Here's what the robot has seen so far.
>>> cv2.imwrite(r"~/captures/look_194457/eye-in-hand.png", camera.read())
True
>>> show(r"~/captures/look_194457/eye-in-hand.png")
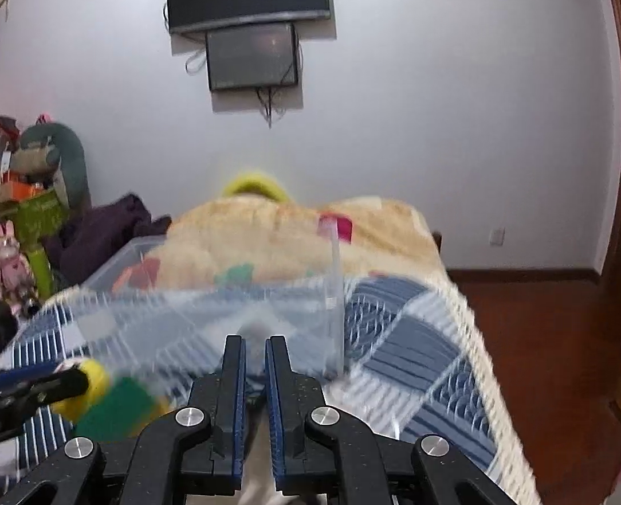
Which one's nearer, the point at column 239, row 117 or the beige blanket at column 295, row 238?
beige blanket at column 295, row 238

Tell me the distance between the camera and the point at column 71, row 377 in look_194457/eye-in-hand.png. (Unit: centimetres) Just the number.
16.7

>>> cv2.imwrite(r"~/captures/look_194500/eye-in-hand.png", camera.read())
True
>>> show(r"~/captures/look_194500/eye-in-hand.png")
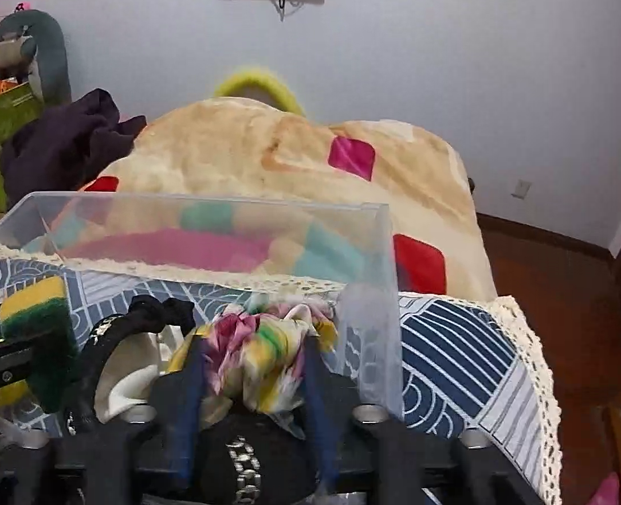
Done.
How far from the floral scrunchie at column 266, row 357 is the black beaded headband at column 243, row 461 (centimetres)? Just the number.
3.2

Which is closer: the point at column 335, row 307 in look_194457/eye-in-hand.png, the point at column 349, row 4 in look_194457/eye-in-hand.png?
point at column 335, row 307 in look_194457/eye-in-hand.png

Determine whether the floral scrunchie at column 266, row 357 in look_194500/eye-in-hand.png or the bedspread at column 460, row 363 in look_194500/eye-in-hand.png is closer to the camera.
floral scrunchie

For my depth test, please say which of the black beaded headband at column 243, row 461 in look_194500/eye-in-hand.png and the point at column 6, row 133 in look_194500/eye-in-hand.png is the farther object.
point at column 6, row 133 in look_194500/eye-in-hand.png

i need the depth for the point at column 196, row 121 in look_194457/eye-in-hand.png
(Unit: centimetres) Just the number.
152.7

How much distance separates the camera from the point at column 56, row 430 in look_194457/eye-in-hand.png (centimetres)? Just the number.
22.0

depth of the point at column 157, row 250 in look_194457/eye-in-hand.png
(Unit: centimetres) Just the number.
41.5

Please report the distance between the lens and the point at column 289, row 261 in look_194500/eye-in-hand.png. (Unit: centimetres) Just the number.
22.5

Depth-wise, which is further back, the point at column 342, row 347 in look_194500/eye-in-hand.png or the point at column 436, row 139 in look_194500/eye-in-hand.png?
point at column 436, row 139 in look_194500/eye-in-hand.png

